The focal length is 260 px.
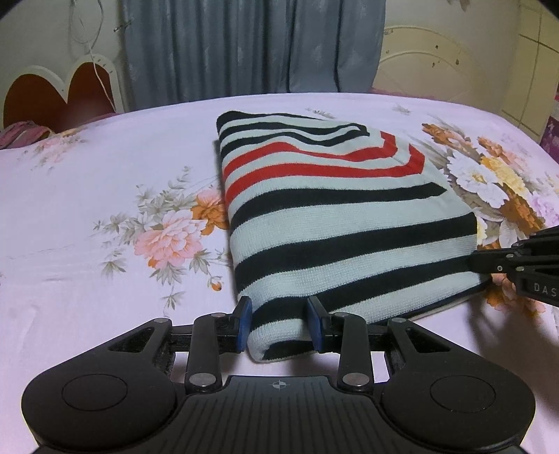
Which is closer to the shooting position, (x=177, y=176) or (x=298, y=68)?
(x=177, y=176)

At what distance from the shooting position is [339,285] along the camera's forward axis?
0.153 meters

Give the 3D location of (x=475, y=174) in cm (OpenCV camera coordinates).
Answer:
(32.9, -11.1, 33.4)

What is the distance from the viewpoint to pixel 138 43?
3.026 ft

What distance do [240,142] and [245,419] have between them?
252 mm

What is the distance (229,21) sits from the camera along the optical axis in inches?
38.64

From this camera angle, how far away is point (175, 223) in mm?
238

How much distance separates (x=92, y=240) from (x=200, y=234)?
0.124m

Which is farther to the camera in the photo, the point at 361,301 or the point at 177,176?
the point at 177,176

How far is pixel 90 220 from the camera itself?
23.7 centimetres

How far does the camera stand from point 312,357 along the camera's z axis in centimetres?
15.1

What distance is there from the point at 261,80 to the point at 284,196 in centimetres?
145.0

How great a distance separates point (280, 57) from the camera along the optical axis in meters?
1.204

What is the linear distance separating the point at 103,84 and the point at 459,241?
167.7 cm

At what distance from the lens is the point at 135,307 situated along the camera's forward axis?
0.174m

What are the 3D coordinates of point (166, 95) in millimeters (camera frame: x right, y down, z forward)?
(-639, -817, 1189)

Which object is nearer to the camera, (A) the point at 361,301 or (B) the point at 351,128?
(A) the point at 361,301

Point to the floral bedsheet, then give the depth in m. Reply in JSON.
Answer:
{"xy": [87, 196], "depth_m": 0.264}
